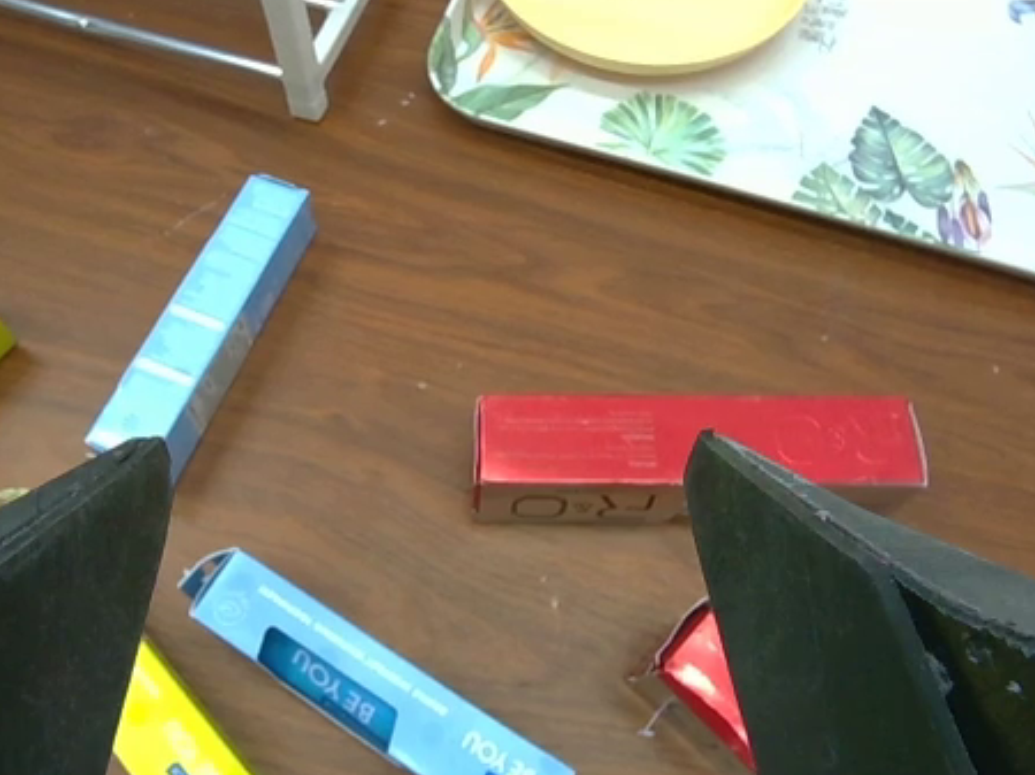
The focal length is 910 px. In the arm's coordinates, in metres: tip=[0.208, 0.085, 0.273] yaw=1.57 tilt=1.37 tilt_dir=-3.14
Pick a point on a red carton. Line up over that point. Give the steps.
Red carton: at (635, 440)
Going straight down, the gripper lands at: (437, 682)
Gap right in the picture ~ 0.084 m
Gap up in the picture ~ 0.090 m
Picture right, in the arm's axes = (cos(yaw), sin(yaw)) = (cos(1.57), sin(1.57)) = (0.001, 1.000)
Picture up, in the arm's axes = (-sin(yaw), cos(yaw)) = (-1.000, 0.001)
Move = gap right * picture right + gap up * picture up = 0.084 * (0.001, 1.000) + 0.090 * (-1.000, 0.001) = (-0.090, 0.084) m
Target = tip + move = (0.208, 0.085) + (-0.090, 0.084) = (0.118, 0.169) m
Length of the move = sqrt((-0.090)**2 + 0.084**2) = 0.123 m
Lined up to begin with (within 0.02 m)? 0.123 >= 0.02, so no
